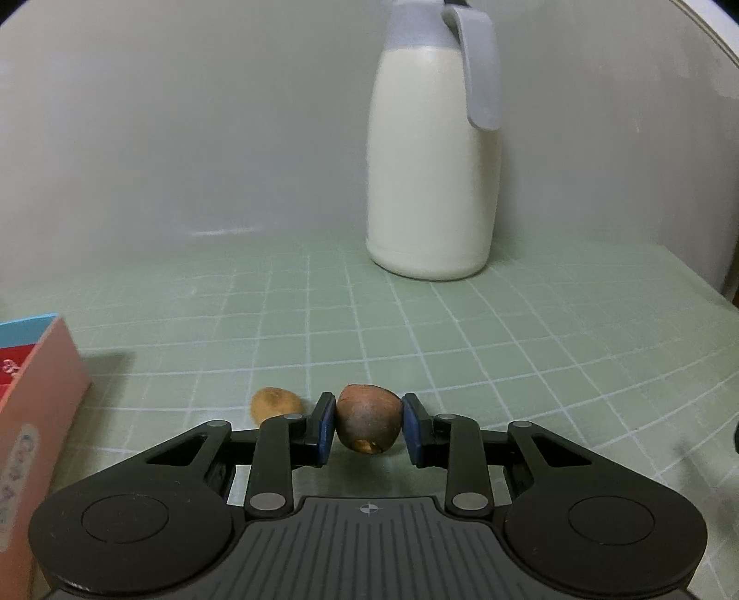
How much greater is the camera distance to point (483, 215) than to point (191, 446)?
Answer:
Approximately 20.7 cm.
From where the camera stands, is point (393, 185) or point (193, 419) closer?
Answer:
Point (193, 419).
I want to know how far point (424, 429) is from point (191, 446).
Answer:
Approximately 7.1 cm.
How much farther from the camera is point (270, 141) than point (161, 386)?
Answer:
Approximately 15.1 cm.
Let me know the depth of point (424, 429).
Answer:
Approximately 10.5 cm.
